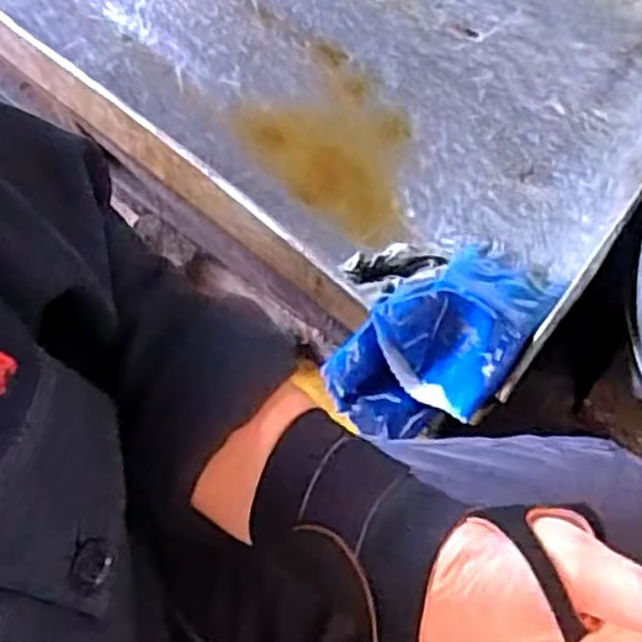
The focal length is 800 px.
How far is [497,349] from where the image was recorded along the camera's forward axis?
0.682 meters

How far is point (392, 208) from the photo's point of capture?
87.4 centimetres

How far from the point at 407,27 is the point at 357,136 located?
0.550 ft

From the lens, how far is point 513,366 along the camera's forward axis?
2.268 feet

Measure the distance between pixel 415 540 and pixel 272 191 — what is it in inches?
25.70

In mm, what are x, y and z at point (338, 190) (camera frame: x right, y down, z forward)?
(20, -151, 891)

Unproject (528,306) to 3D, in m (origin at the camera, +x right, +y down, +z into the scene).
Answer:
(0.183, -0.016, 0.703)

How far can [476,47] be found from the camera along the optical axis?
0.931 metres

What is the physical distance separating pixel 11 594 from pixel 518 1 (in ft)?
2.942

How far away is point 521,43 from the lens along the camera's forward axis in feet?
3.023

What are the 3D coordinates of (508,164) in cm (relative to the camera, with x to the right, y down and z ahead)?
(21.1, -17.8, 87.5)

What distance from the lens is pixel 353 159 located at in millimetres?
901

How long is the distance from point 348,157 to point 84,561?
2.223 feet

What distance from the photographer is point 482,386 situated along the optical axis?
2.209ft

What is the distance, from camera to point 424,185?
0.878 metres

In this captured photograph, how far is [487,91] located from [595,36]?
147 mm

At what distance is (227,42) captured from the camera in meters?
0.981
